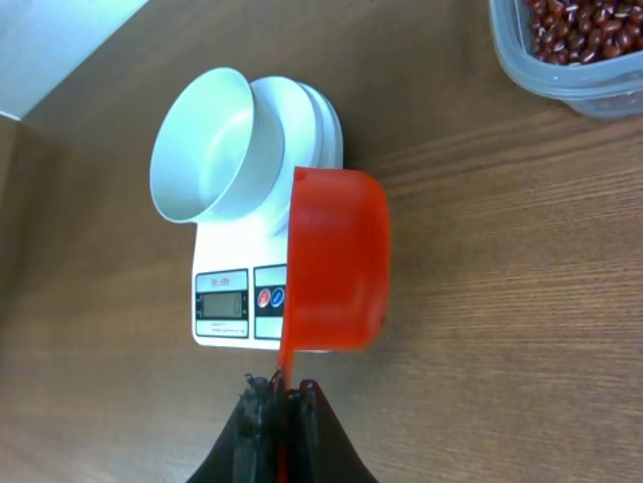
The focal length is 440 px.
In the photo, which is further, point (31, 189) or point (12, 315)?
point (31, 189)

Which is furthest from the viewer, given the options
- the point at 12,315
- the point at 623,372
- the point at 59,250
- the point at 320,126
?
the point at 12,315

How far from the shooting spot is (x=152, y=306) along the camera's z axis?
17.98 inches

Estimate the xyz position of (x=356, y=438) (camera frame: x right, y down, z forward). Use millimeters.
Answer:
(23, 127, 283)

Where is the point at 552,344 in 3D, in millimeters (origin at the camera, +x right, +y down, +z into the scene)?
(118, 53, 231)

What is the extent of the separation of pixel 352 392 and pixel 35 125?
0.91 m

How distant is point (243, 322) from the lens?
34.5 cm

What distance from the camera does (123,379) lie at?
0.46m

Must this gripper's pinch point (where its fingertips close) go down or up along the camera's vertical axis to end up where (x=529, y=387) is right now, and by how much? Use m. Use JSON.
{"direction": "down", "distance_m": 0.041}

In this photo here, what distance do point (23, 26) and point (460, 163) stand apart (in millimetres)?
776

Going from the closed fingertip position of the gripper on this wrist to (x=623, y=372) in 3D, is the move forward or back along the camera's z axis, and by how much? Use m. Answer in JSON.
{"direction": "forward", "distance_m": 0.117}

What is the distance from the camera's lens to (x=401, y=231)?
298mm

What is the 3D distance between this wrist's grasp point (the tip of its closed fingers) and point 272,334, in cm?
23.5

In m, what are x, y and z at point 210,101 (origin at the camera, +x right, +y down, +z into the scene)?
(-0.091, -0.114, 0.349)

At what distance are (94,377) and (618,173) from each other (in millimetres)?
535

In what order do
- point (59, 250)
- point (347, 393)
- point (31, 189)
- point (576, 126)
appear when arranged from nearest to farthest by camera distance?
point (576, 126), point (347, 393), point (59, 250), point (31, 189)

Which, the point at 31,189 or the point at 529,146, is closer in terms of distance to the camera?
the point at 529,146

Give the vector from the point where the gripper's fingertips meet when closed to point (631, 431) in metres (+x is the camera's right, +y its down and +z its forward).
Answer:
(0.146, 0.051, 0.110)

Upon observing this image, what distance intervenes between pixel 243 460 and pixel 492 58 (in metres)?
0.30

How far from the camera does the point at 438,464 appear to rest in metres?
0.25

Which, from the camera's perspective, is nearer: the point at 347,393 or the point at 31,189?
the point at 347,393

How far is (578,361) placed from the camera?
22.2 cm

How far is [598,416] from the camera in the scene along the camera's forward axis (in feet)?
0.70

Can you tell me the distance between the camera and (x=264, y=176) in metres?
0.31

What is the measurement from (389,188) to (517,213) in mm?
87

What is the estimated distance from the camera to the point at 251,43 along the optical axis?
453 millimetres

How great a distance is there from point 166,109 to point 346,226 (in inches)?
19.39
